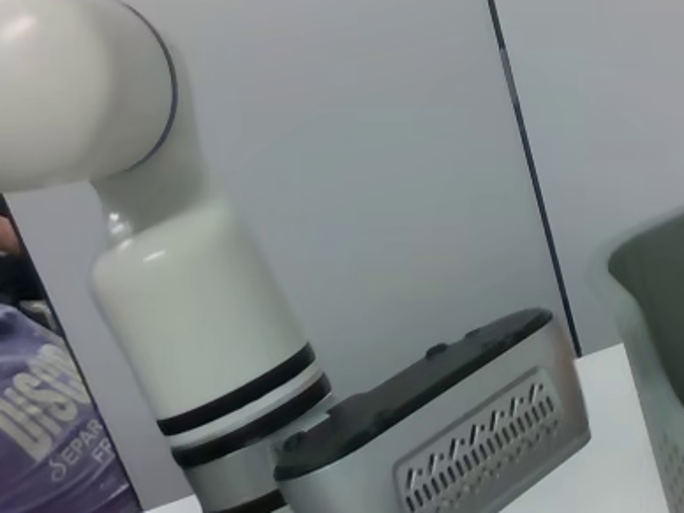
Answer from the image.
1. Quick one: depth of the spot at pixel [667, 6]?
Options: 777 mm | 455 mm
777 mm
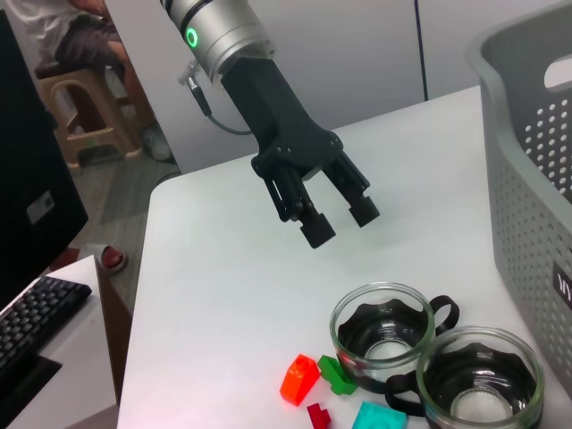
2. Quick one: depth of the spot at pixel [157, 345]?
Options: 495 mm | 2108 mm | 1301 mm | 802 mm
495 mm
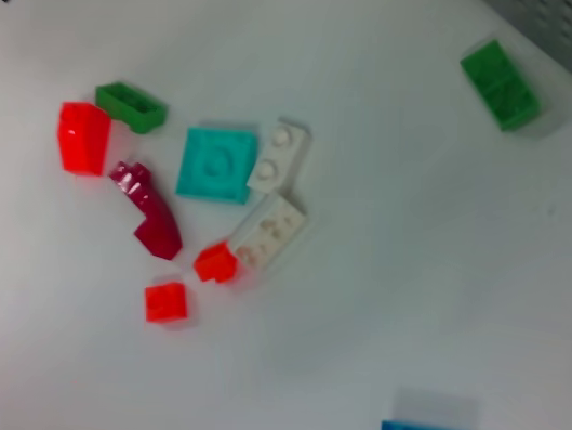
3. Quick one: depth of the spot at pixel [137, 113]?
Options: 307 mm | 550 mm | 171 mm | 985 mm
307 mm
